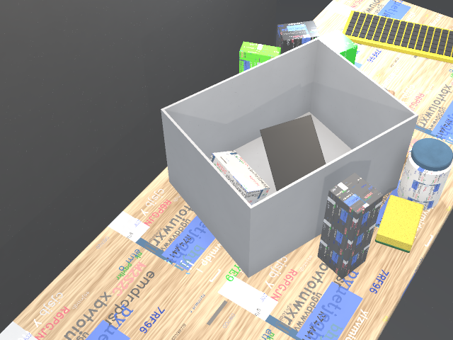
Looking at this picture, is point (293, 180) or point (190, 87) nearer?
point (293, 180)

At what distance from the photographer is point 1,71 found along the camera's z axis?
1.25m

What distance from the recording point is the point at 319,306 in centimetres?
120.3

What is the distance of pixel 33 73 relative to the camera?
1.33m

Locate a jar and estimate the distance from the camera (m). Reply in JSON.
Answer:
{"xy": [426, 172], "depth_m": 1.262}

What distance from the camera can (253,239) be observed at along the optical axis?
1154mm

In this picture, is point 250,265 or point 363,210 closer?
point 363,210

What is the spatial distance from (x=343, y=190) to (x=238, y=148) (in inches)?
15.92

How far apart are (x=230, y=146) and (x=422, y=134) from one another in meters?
0.46

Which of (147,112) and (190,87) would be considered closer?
(147,112)

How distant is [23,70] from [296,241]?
25.73 inches

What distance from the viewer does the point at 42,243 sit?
1.62 m

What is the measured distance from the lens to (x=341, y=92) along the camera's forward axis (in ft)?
4.59

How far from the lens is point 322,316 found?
3.903 feet

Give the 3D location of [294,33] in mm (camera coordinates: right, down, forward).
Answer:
(156, -314, 1463)

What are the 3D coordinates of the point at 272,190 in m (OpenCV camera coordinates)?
(0.101, 0.044, 1.387)

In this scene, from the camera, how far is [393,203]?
132.6 cm

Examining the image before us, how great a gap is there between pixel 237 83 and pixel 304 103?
25.5 centimetres
